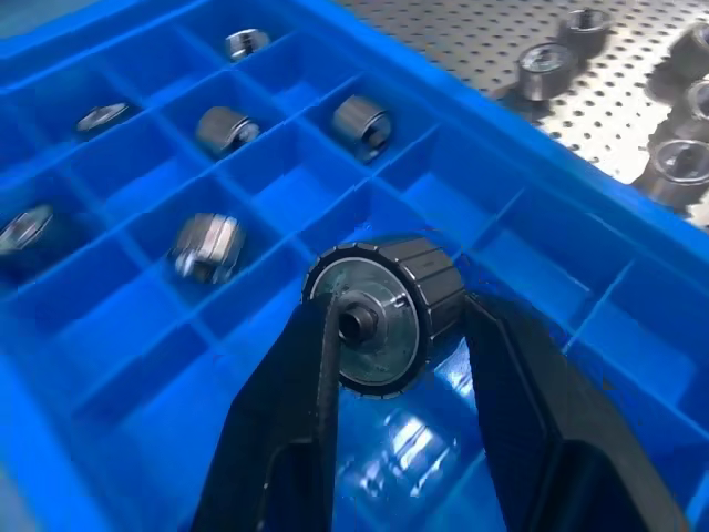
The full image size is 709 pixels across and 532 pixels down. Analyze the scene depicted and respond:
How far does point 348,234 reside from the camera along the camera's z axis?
0.221 m

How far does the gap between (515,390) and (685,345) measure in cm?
16.8

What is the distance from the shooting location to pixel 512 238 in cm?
22.3

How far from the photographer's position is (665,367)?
18.6cm

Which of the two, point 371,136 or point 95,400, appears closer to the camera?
point 95,400

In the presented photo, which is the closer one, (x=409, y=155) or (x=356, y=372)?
(x=356, y=372)

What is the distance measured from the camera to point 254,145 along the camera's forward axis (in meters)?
0.215

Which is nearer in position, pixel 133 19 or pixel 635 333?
pixel 635 333

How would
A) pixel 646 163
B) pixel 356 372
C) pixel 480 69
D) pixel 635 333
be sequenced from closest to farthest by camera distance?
1. pixel 356 372
2. pixel 635 333
3. pixel 646 163
4. pixel 480 69

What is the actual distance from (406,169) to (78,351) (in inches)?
6.95

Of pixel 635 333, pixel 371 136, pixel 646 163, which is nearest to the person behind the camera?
pixel 635 333

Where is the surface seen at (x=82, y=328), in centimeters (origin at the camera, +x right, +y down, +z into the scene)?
(-12.5, 2.7, 19.7)

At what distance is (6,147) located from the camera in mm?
225

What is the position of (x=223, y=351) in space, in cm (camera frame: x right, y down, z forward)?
(-5.1, 3.1, 16.6)

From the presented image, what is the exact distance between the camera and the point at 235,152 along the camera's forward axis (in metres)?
0.210

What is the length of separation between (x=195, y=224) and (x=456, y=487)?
0.149 meters

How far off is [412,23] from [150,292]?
28.3 cm

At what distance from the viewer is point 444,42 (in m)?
0.329

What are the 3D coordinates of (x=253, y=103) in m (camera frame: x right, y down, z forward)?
(-0.058, -0.094, 0.243)

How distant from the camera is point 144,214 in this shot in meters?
0.192

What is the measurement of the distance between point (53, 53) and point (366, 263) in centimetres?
23.5

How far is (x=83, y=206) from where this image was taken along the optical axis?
0.687 ft

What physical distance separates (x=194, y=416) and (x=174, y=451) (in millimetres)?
15
